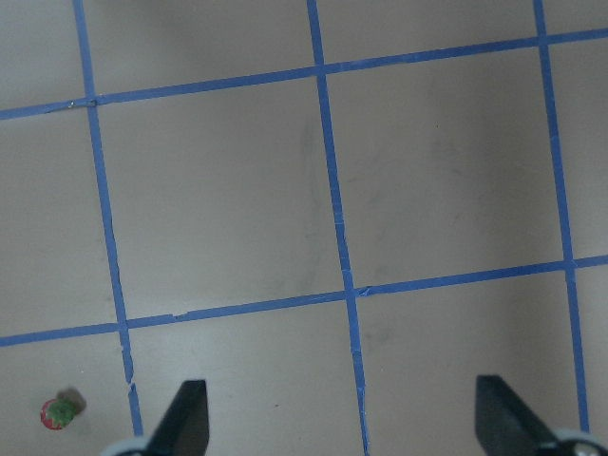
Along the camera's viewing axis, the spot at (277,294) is 47.0 centimetres out.
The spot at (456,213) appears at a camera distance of 46.7 centimetres.
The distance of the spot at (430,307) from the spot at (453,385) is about 8.9 centimetres.
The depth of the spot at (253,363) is 47.3 centimetres.
